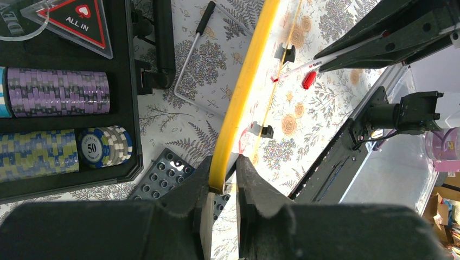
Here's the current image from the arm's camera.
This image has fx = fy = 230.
**Question:** I want to know how far the black case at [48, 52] is from the camera. No need to be exact. Write numbers in words.
**Answer:** twenty centimetres

**Question:** Work out how far left or right the black case is from the claw. No need to be exact. Write numbers in words.
**Answer:** left sixteen centimetres

